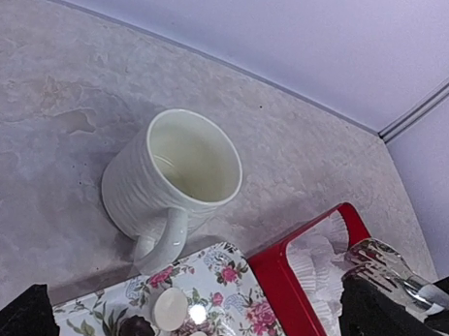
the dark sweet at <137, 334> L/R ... left
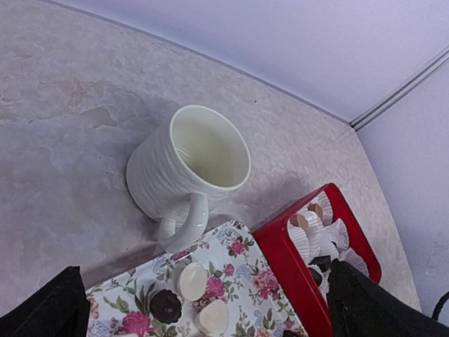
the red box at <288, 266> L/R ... right
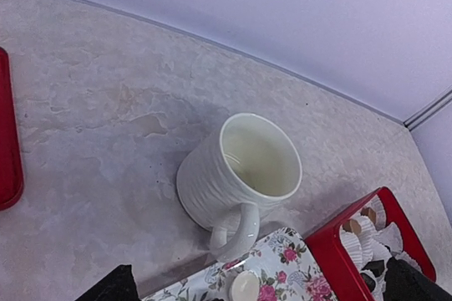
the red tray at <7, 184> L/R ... left
